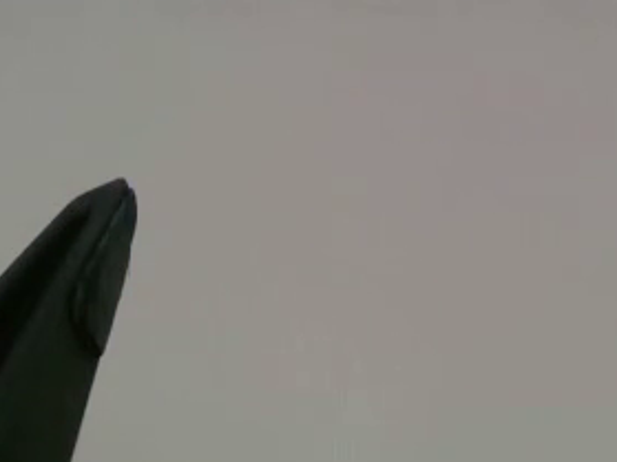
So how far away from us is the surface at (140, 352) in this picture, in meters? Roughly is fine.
0.33 m
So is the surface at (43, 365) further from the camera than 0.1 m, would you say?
Nope
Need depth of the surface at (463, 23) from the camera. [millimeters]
517 mm
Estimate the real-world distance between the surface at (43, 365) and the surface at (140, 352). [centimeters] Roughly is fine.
26 cm
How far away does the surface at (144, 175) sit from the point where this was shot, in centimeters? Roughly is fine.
42 cm
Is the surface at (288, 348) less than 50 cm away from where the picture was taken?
Yep
